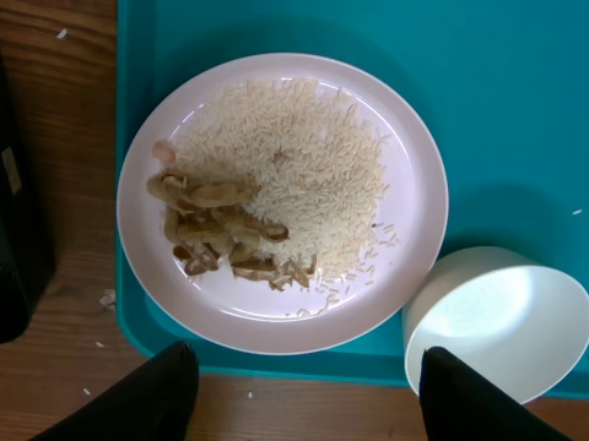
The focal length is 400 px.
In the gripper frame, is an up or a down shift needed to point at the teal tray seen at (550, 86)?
up

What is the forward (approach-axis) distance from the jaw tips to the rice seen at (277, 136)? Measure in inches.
5.6 inches

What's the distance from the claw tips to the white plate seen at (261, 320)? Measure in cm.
17.8 centimeters

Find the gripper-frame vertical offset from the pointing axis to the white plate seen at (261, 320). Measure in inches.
down 4.1 inches

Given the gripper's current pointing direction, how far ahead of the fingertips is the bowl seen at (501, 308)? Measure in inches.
6.3 inches

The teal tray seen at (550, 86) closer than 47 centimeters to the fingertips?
yes

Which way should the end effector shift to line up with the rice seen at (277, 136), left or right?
left

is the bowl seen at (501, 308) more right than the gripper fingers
yes

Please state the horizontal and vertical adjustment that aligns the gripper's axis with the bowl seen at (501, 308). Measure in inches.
right 5.5 inches; down 4.3 inches

